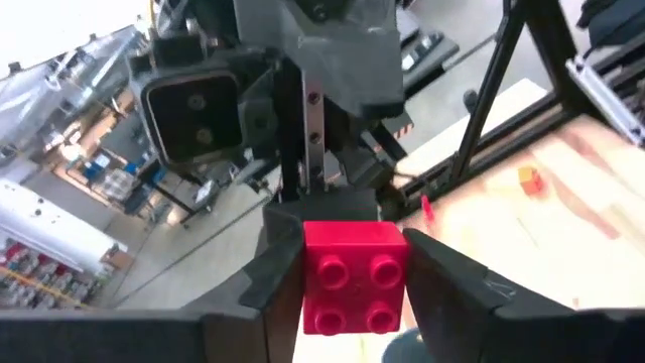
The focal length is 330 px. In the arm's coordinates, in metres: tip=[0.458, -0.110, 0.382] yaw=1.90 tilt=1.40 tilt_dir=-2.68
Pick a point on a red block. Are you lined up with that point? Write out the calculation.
Red block: pixel (352, 277)
Spot straight below the gripper: (355, 241)
Offset right in the image ≈ -0.002 m
Offset up in the image ≈ -0.017 m
Image right, in the arm's axes = (cos(yaw), sin(yaw)) = (cos(1.90), sin(1.90)) = (-0.323, 0.946)
Image up, in the arm's axes = (-sin(yaw), cos(yaw)) = (-0.946, -0.323)
Move = offset right × image right + offset up × image up = -0.002 × (-0.323, 0.946) + (-0.017) × (-0.946, -0.323) = (0.017, 0.004) m
Target = tip + move = (0.458, -0.110) + (0.017, 0.004) = (0.475, -0.106) m
Distance to move = √(0.017² + 0.004²) = 0.017 m
Lined up (within 0.02 m)? 0.017 < 0.02, so yes
